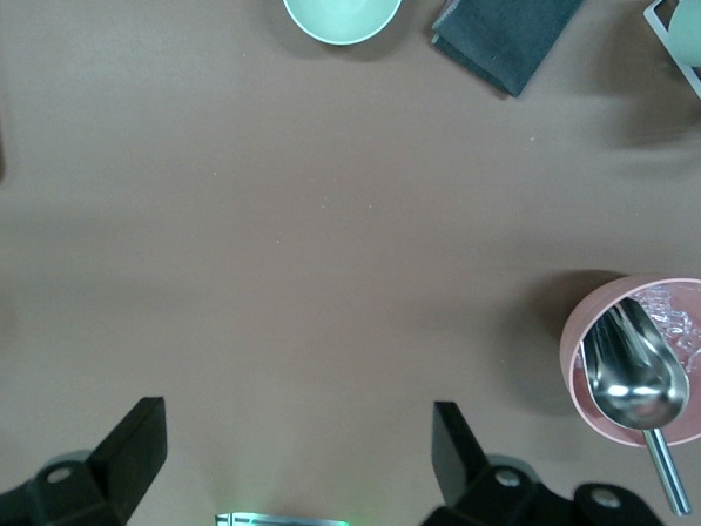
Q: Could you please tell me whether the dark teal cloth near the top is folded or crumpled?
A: The dark teal cloth is neatly folded.
Q: so is the pink bowl at (584, 396) left of the tool tip or what
(Y/N)
A: N
Q: Robot, how far forward along the gripper's axis is the pink bowl at (584, 396) from your fingertips (inches)? A rough figure will do. Just the number.
A: 12
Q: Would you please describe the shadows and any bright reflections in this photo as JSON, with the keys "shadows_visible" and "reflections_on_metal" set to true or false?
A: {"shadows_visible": true, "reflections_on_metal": true}
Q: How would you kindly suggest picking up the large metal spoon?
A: Please grip it by its handle and lift it slowly, so that the container it rests in doesn't tip over.
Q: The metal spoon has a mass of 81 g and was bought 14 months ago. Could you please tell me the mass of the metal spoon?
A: 81 g
